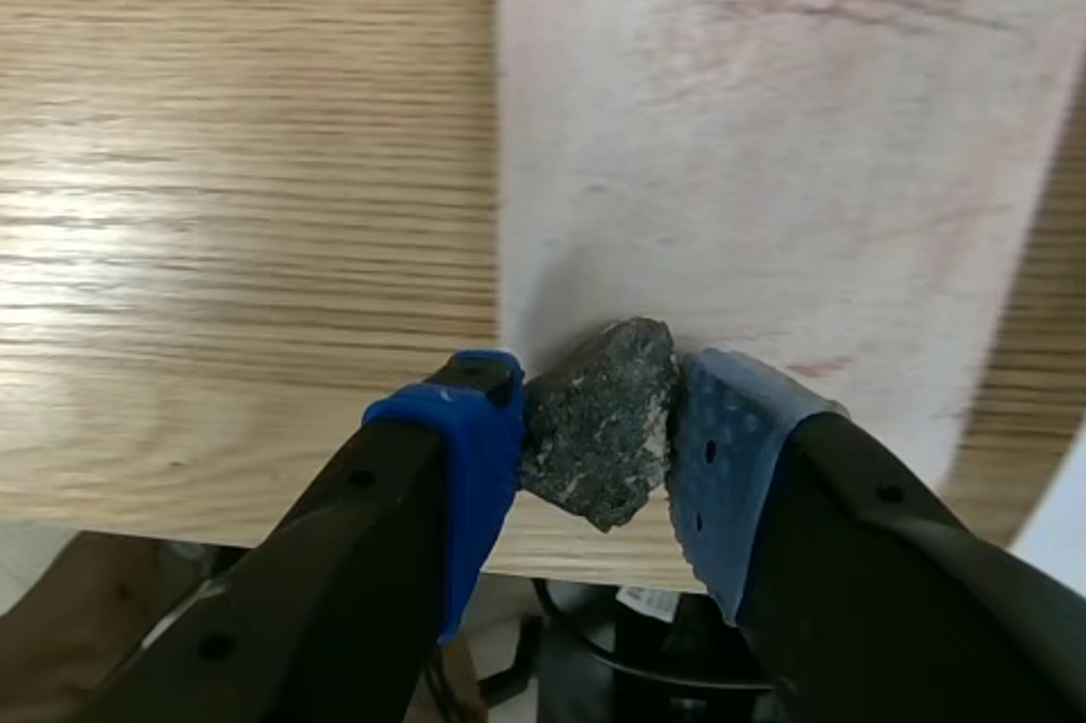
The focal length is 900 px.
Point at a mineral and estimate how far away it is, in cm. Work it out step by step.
Location: (600, 412)
Opposite edges: (527, 413), (664, 430)
Span in pixels = sqrt((664 - 527)^2 + (430 - 413)^2) = 138 px
Physical span ≈ 2.2 cm
Depth = focal length * physical span / span in pixels = 900 * 2.2 / 138 = 14.3 cm
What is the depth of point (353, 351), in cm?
14.1
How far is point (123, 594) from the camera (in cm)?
71.3
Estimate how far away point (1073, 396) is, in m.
0.13
